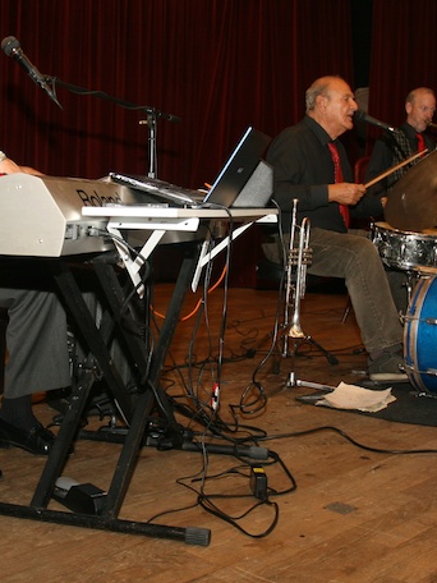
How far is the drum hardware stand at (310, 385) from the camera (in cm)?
365.2
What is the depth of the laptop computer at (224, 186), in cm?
223.2
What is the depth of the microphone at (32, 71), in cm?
241.8
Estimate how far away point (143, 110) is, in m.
2.51
